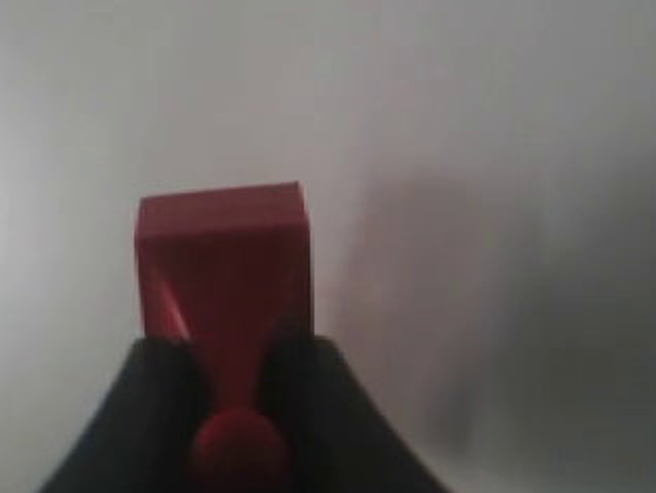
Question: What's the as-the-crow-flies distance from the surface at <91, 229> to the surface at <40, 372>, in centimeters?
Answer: around 2.9 centimeters

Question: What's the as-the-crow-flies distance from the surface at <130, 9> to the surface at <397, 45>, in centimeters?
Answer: around 5.1 centimeters

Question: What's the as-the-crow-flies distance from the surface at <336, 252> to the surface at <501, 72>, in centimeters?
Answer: around 3.5 centimeters

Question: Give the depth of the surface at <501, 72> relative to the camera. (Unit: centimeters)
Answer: around 13.6 centimeters

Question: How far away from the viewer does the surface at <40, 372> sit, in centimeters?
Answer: around 18.6 centimeters

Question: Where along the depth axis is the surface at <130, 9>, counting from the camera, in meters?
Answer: around 0.169 meters

